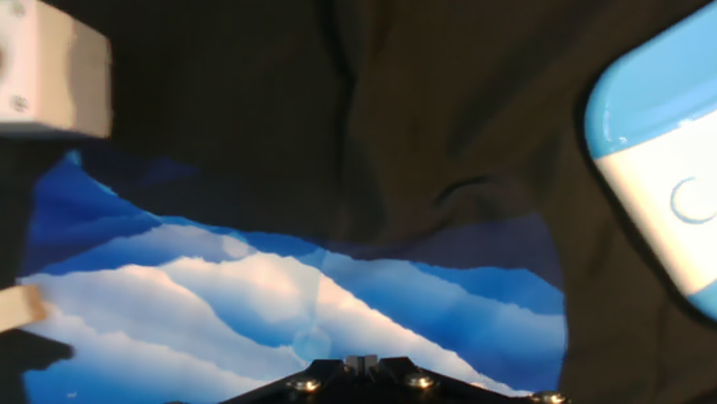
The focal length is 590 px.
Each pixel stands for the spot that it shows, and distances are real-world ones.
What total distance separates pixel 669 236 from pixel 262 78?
10.10 inches

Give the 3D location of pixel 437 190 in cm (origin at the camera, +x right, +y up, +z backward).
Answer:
(4.8, 0.7, -35.7)

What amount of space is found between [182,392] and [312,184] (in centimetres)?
16.0

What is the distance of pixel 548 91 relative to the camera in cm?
35.2

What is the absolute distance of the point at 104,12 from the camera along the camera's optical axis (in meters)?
0.40

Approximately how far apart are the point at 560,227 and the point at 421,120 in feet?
0.34

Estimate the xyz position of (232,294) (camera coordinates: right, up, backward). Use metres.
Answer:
(-0.081, -0.059, -0.382)

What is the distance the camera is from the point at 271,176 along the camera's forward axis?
37.7cm

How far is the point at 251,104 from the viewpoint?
38.1 centimetres

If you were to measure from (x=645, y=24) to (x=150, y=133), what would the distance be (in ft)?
1.03

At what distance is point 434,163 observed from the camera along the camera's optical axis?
1.175ft

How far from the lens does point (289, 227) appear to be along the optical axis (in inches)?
14.72

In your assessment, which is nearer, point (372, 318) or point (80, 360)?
point (372, 318)

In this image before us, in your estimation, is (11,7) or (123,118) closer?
(11,7)

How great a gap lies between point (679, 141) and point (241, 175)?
25.6cm

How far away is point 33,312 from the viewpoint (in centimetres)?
39.8

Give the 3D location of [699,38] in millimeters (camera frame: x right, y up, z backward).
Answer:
(187, 90, -323)

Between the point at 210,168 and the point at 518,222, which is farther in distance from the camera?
the point at 210,168

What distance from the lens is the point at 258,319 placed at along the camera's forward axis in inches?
14.91

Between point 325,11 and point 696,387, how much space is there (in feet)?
1.02

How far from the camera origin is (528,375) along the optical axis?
350 mm
